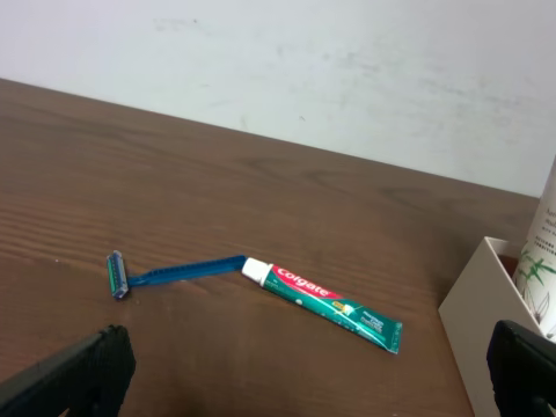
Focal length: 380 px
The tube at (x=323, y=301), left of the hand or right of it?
right
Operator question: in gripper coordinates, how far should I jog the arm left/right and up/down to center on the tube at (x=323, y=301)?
right by 18 millimeters and down by 136 millimeters
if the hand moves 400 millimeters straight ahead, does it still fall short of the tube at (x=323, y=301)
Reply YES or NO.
NO
